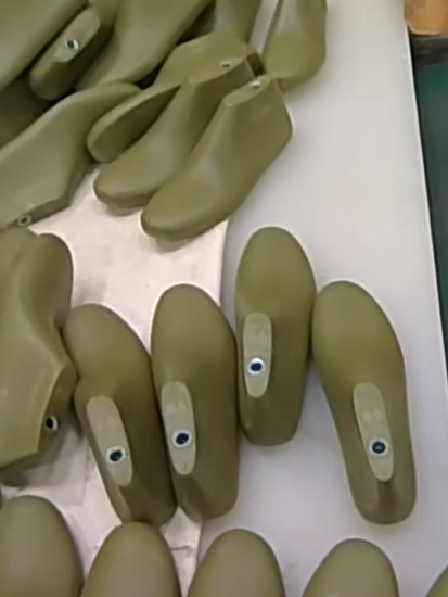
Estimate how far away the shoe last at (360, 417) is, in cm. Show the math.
Endpoints: (334, 281), (402, 521)
True size ≈ 23.0 cm
Size in pixels = √((402 - 334)² + (521 - 281)²) = 249 px
Focal length ≈ 790 px
Distance = focal length × true size / size in pixels = 790 × 23.0 / 249 = 73.0 cm
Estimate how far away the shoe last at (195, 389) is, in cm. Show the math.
Endpoints: (186, 284), (211, 521)
True size ≈ 22.5 cm
Size in pixels = √((211 - 186)² + (521 - 284)²) = 238 px
Distance = focal length × true size / size in pixels = 790 × 22.5 / 238 = 74.7 cm
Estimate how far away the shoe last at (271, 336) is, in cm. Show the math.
Endpoints: (275, 227), (275, 445)
True size ≈ 21.6 cm
Size in pixels = 445 - 227 = 218 px
Distance = focal length × true size / size in pixels = 790 × 21.6 / 218 = 78.3 cm
